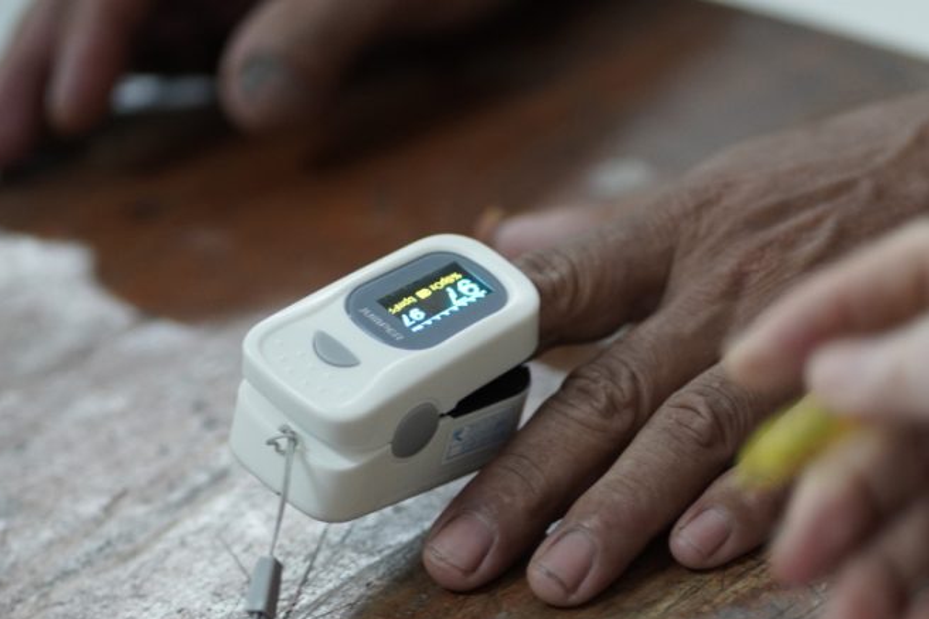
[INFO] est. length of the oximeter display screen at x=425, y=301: 34 mm
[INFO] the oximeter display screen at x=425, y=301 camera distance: 478 mm
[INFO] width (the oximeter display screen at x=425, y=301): 19 mm
